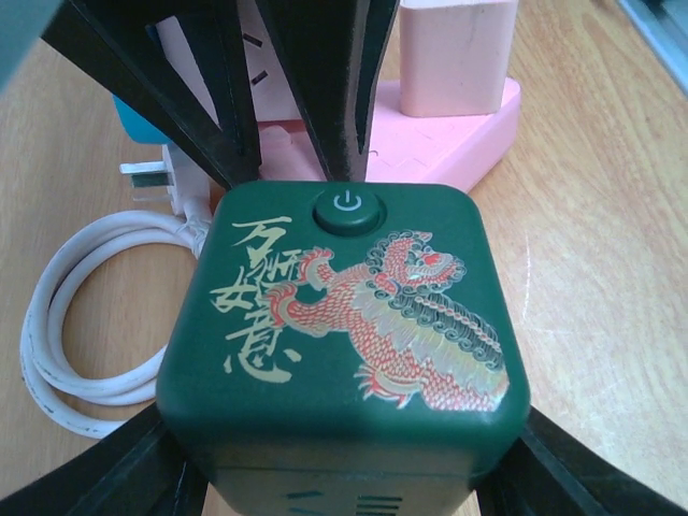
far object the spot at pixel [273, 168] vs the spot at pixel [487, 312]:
spot at pixel [273, 168]
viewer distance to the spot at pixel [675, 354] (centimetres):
16
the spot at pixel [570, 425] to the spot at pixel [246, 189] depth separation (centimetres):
7
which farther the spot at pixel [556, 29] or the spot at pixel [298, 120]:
spot at pixel [556, 29]
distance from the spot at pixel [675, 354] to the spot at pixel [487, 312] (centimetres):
15
